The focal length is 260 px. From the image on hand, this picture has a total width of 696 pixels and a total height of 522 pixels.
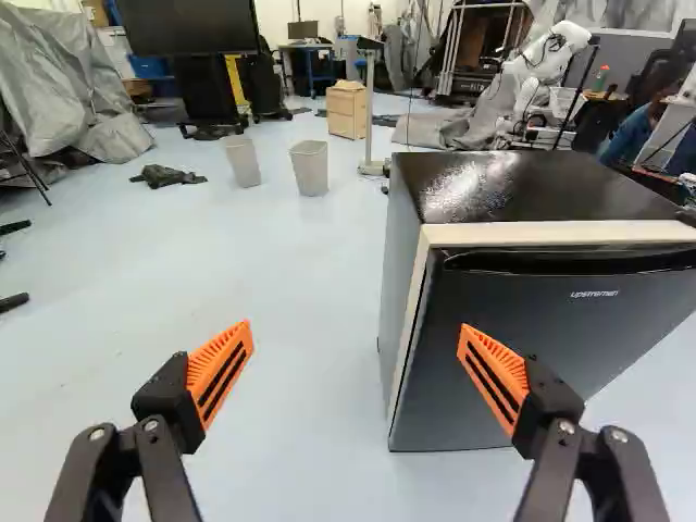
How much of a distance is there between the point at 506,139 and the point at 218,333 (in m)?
2.494

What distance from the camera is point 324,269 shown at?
1461 millimetres

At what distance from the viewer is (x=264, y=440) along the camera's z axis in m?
0.810

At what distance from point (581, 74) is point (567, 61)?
43.7cm

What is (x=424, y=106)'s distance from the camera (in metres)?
5.116

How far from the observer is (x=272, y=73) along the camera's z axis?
392.8cm

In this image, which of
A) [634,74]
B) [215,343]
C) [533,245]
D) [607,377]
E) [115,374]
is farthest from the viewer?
[634,74]

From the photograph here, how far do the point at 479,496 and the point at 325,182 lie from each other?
6.844ft

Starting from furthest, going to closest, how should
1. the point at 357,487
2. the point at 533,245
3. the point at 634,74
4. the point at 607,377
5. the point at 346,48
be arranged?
the point at 346,48 → the point at 634,74 → the point at 357,487 → the point at 607,377 → the point at 533,245

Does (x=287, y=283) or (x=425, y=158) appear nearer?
(x=425, y=158)

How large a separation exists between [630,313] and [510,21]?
5013 mm

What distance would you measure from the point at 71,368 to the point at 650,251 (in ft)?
5.637

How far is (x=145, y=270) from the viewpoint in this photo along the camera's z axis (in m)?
1.455

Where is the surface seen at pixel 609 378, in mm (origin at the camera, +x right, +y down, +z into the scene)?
(523, 226, 531)

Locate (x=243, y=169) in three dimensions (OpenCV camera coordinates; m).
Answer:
(-0.995, -0.877, 2.239)

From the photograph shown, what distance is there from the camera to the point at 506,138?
7.004 feet

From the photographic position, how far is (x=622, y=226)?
0.378 metres

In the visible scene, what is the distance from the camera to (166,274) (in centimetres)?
142.7

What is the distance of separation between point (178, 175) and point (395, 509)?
113.77 inches

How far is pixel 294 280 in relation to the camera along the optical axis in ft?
4.564

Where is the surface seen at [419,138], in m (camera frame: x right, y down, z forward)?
(0.777, -1.692, 3.325)

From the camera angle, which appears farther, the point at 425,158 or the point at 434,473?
the point at 434,473
